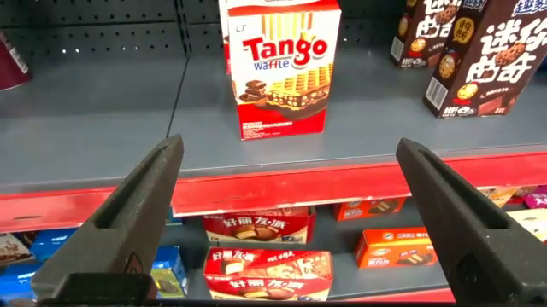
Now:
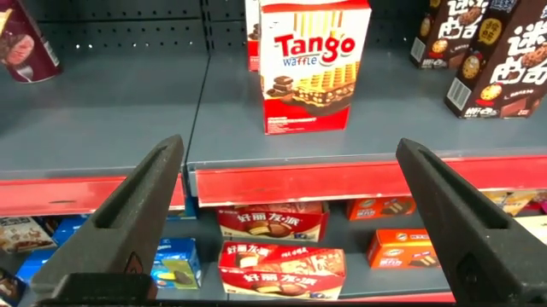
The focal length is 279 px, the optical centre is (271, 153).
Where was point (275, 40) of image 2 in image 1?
[244, 44]
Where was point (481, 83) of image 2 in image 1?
[457, 82]
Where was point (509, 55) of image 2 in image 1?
[483, 54]
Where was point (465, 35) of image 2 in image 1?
[442, 34]
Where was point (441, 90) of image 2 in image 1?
[420, 90]
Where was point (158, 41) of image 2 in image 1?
[134, 45]
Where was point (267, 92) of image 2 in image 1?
[239, 97]
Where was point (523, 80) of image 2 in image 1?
[498, 79]
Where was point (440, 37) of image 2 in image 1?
[418, 36]
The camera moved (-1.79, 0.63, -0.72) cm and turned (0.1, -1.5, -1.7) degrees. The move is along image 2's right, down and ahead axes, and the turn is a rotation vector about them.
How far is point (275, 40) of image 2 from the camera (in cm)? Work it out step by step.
Same point in image 1: (244, 44)
Lens distortion: small
Without the rotation = (244, 44) rotated by (-0.1, 1.5, 1.7) degrees = (255, 44)
Parallax in x = 255 - 275 = -20 px
Pixels from centre = 255 - 271 = -16 px
Depth = (focal length · move right - pixels from centre · move ahead) / parallax = (279 · (-1.79) - (-16) · (-0.72)) / (-20) = (-499.41 - 11.52) / (-20) = -510.93 / (-20) = 25.5 cm
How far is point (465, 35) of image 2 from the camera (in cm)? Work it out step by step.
Same point in image 1: (442, 34)
Lens distortion: small
Without the rotation = (442, 34) rotated by (-0.1, 1.5, 1.7) degrees = (456, 38)
Parallax in x = 456 - 465 = -9 px, too small to triangulate
Depth by eye ≈ 39.9 cm
